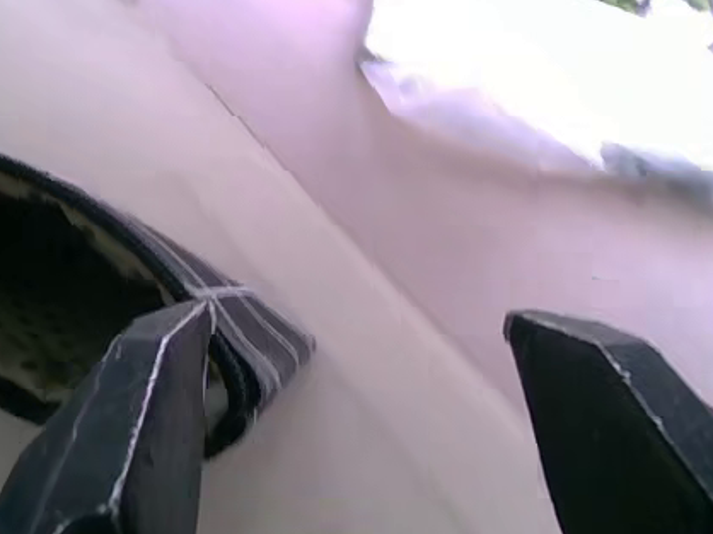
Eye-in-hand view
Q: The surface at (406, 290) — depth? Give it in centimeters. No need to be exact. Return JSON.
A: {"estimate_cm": 26}
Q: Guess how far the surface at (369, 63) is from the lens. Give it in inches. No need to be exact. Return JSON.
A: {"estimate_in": 14}
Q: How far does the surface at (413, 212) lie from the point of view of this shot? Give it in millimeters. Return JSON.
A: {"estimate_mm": 302}
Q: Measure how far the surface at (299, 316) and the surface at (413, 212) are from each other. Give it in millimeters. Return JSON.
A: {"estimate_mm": 96}
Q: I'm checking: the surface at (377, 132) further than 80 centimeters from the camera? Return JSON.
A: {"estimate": false}
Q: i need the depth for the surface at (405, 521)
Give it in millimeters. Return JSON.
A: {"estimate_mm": 182}
